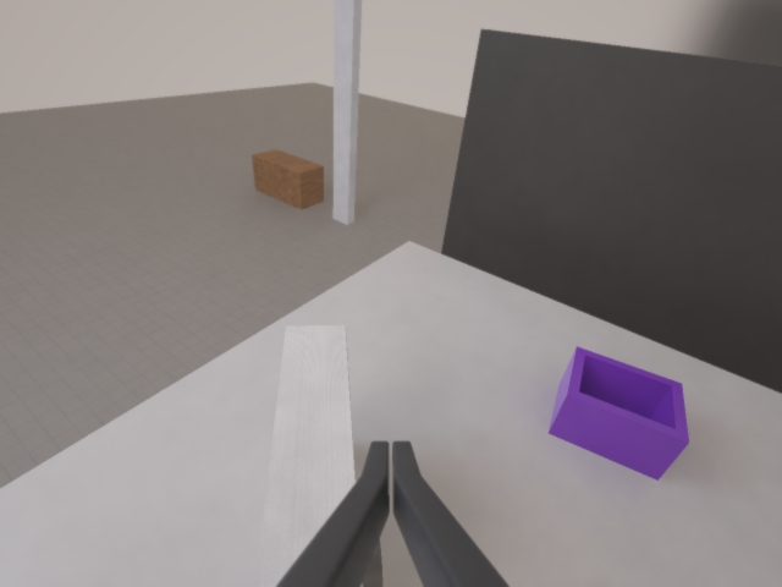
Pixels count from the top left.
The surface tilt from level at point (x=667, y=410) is 89 deg.
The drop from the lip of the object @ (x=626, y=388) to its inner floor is 40 millimeters.
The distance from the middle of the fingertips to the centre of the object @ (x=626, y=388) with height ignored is 240 millimeters.
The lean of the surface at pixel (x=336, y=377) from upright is 90 deg.
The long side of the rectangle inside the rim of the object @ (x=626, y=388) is 67 millimeters.
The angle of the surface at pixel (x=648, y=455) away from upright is 0 deg.
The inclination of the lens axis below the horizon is 35 deg.
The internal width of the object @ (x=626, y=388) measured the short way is 48 millimeters.
